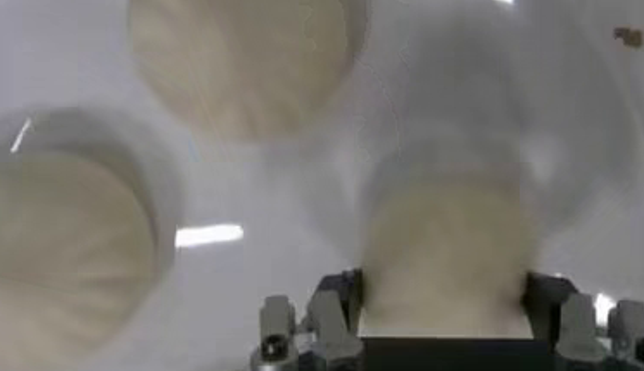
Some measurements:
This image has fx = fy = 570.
Looking through the camera, the surface at 216,221 is about 24.4 cm away.
Taking depth into account, the surface at 620,187 and the surface at 104,175 are 20.9 cm apart.
The distance between the camera and the surface at 434,295 comes out to 21.9 cm.
From the lens, the surface at 527,301 is about 21.8 cm away.
Along the camera's viewing axis, the surface at 303,254 is 24.5 cm out.
